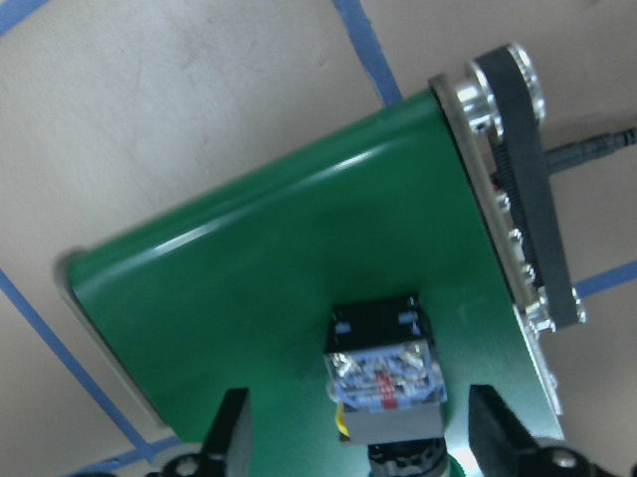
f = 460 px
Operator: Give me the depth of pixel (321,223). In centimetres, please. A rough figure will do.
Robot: 16cm
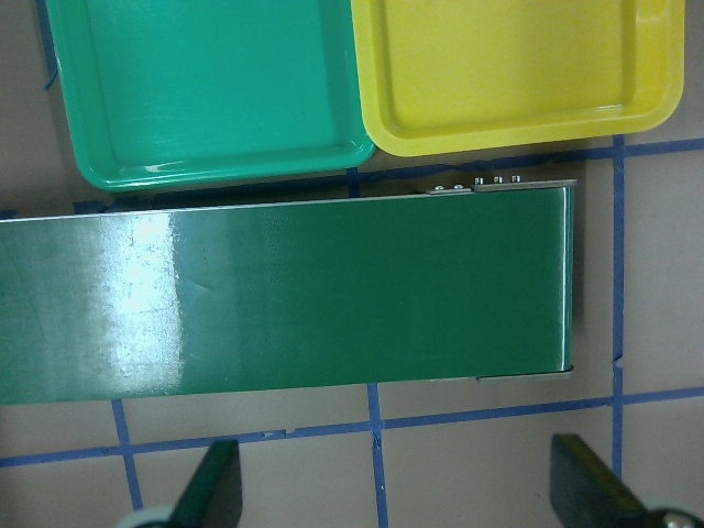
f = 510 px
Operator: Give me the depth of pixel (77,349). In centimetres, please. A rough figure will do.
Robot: 41cm
